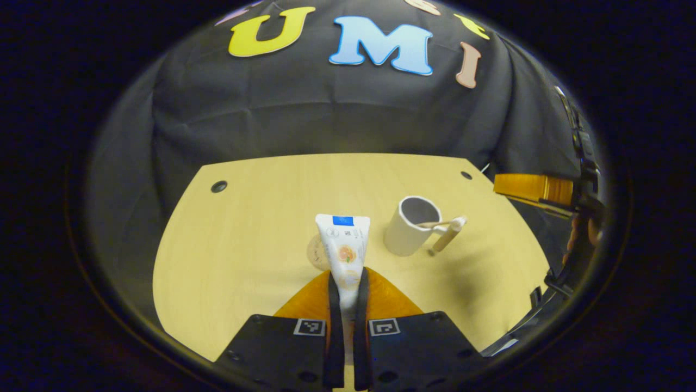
> How far does the camera sit from the desktop at (261, 245)?
30.8 cm
> The desktop at (261, 245) and the spot at pixel (322, 154): distance?
41.6 cm
> i need the depth for the spot at pixel (482, 168)
95.5 cm
> Depth to the spot at pixel (235, 304), please.
19.9 cm
